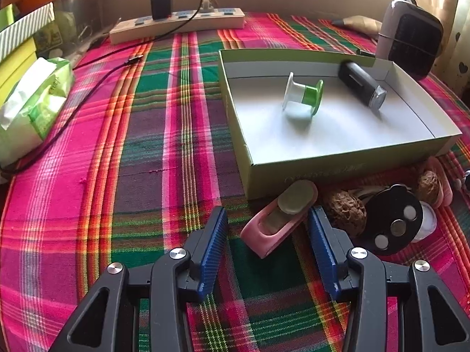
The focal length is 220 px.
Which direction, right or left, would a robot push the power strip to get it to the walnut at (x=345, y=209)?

right

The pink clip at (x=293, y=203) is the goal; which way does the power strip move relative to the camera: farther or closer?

closer

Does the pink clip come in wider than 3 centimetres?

no

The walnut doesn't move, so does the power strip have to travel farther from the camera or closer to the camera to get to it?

closer

